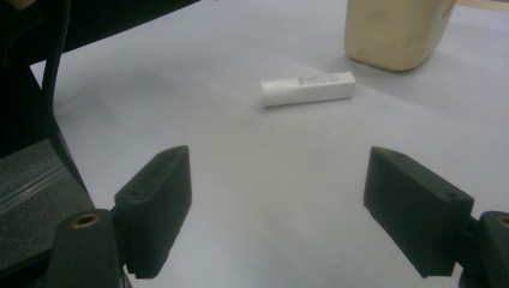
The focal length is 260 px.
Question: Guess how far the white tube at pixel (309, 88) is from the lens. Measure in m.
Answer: 0.245

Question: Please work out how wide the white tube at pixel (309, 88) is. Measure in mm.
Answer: 23

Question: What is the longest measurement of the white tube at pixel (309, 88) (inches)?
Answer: 3.4

